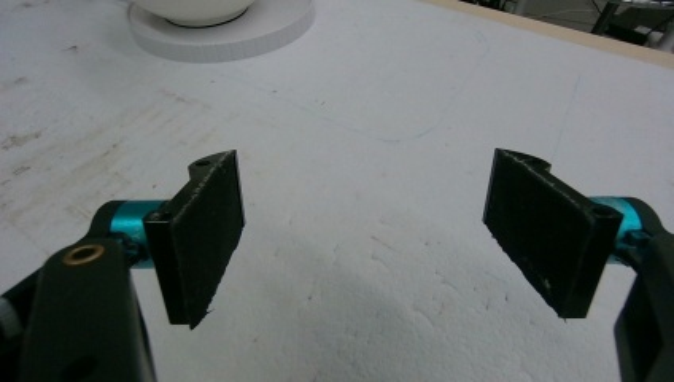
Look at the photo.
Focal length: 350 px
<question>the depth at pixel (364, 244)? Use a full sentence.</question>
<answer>The distance between the lens and pixel (364, 244) is 169 mm.</answer>
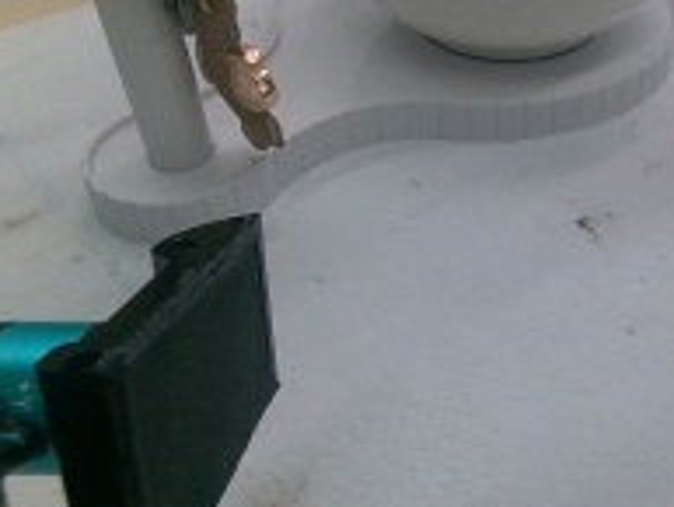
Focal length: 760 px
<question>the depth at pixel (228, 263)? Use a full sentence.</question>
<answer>The distance between the lens and pixel (228, 263) is 96 mm.</answer>
